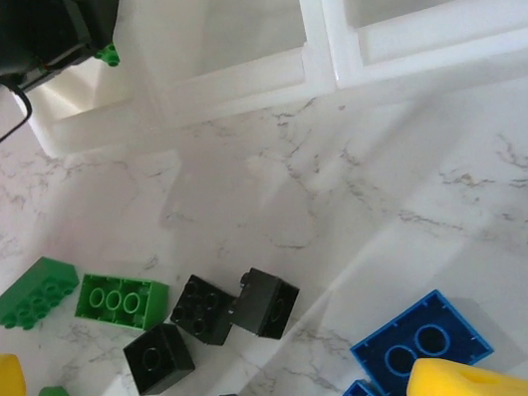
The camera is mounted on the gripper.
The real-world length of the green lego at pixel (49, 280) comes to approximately 2.7 in.
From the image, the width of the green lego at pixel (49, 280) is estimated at 1.4 in.
